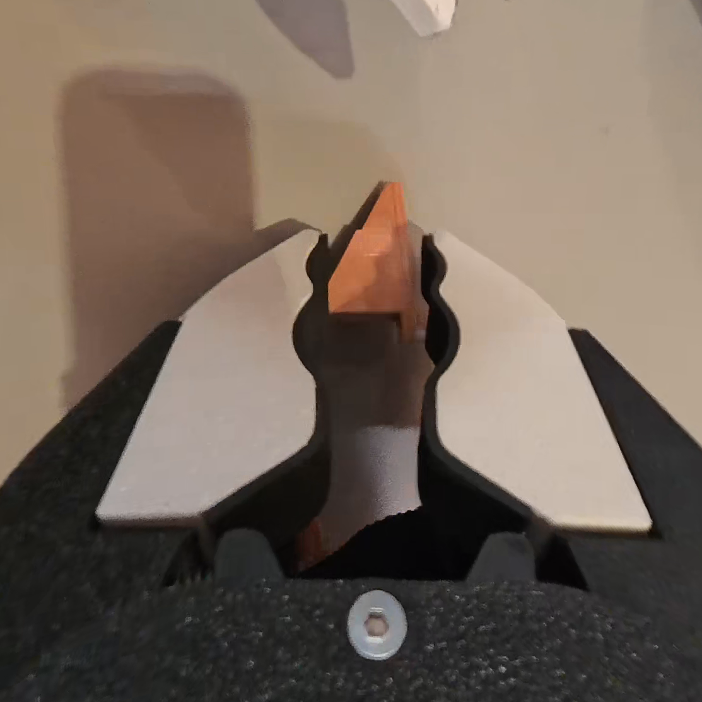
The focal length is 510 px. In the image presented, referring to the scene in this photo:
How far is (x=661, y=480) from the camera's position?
70mm

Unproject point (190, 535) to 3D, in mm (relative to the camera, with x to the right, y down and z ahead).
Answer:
(-19, 21, 67)

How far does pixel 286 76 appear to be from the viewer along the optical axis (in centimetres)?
13.9

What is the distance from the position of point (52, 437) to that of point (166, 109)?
9.8cm

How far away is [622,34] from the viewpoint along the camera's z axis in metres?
0.157

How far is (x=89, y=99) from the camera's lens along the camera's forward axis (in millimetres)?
130

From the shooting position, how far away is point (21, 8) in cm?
12.4

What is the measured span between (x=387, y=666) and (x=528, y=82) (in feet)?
0.541

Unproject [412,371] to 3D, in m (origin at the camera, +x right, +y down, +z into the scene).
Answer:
(0.019, 0.004, 0.159)

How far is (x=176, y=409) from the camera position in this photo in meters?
0.080

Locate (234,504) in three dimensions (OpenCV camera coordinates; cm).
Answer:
(-1.5, 1.8, 6.9)

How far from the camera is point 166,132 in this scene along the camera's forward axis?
0.135 m

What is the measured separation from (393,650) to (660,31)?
207 millimetres

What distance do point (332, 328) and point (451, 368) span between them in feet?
0.232

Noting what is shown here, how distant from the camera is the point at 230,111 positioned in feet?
0.451

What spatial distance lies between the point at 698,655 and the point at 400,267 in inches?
3.88

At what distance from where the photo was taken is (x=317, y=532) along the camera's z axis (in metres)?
0.159
